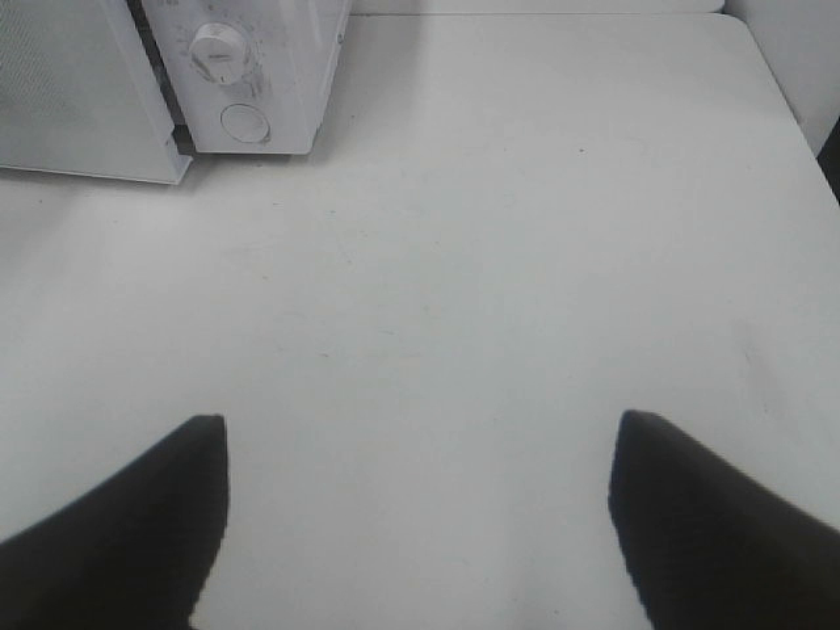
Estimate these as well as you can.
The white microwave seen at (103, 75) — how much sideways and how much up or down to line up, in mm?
Adjust 213 mm left and 48 mm up.
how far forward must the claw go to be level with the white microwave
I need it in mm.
Close to 388 mm.
